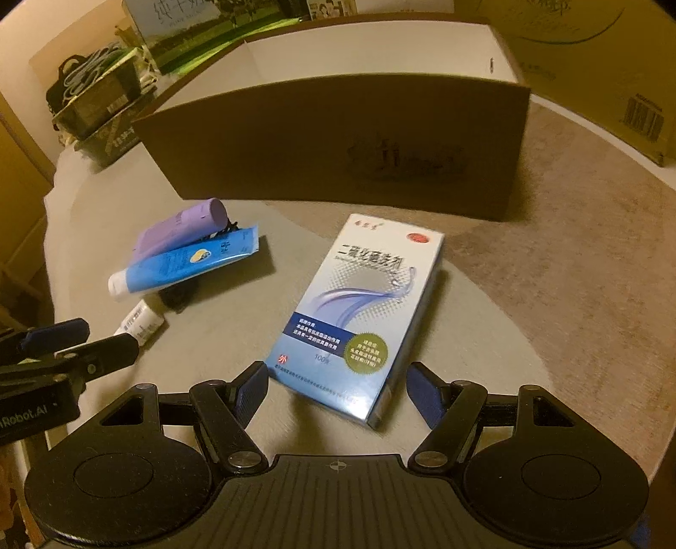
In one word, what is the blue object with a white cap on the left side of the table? Tube
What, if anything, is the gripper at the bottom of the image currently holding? Nothing; its jaws are open.
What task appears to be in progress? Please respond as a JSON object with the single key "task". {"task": "picking up the white and blue carton from the table"}
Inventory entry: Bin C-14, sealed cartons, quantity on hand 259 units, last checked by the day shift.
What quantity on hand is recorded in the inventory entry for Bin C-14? The recorded quantity on hand is 259 units.
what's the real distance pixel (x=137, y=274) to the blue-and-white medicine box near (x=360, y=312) Around 0.185 m.
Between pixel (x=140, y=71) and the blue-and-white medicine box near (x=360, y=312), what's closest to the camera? The blue-and-white medicine box near (x=360, y=312) is closer to the camera.
